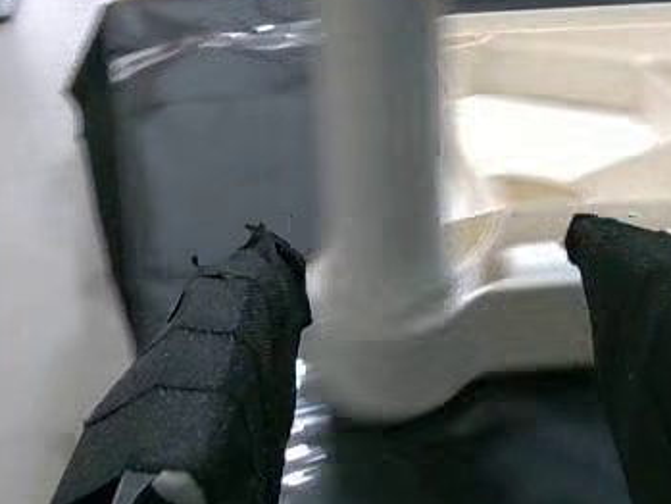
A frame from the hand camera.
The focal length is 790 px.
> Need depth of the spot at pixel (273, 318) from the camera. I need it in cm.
around 9 cm
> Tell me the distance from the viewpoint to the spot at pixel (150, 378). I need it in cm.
around 7 cm
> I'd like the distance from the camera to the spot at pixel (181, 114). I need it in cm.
around 48 cm
